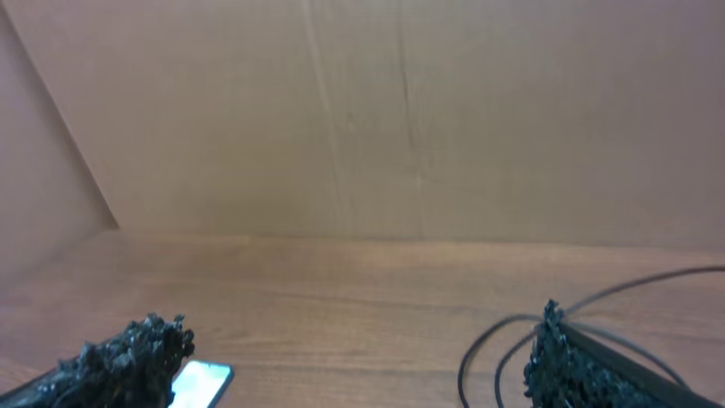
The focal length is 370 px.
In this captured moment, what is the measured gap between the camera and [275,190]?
0.733 m

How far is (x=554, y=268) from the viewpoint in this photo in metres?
0.539

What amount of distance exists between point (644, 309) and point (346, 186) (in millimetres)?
466

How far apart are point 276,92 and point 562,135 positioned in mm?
451

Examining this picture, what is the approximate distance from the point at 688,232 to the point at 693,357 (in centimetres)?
21.2

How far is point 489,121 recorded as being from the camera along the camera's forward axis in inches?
21.07

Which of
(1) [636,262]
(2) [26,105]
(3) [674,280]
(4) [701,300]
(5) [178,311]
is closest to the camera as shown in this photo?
(4) [701,300]

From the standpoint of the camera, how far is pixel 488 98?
521 millimetres

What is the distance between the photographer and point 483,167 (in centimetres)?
57.1

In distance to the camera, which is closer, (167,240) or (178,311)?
(178,311)

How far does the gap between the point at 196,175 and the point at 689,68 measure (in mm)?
827

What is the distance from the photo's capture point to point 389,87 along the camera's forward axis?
56.2 cm

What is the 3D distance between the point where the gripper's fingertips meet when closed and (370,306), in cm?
46.3

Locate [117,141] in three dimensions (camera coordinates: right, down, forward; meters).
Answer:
(-0.544, -0.137, 0.820)

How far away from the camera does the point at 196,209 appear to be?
0.838 metres

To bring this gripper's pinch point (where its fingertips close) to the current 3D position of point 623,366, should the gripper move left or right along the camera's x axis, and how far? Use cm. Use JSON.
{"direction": "right", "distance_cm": 4.9}

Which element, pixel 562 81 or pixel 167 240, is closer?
pixel 562 81

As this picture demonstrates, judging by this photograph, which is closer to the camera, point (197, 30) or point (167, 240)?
point (197, 30)

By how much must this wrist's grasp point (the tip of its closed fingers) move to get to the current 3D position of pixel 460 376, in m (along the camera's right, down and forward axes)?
(0.114, 0.162, 0.317)

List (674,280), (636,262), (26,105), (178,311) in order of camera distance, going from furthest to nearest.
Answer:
1. (26,105)
2. (178,311)
3. (636,262)
4. (674,280)

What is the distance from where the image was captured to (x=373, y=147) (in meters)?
0.617

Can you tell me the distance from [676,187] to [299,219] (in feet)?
1.999

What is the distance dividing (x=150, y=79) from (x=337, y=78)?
39.4cm

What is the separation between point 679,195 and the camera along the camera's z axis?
0.498 meters

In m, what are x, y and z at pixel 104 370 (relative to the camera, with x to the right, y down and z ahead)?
(-0.047, 0.031, 0.068)

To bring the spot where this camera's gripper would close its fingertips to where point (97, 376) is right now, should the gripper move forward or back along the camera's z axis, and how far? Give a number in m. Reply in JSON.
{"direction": "back", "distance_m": 0.029}

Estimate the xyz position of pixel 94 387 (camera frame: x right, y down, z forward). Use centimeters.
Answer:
(-4.7, 3.3, 6.5)
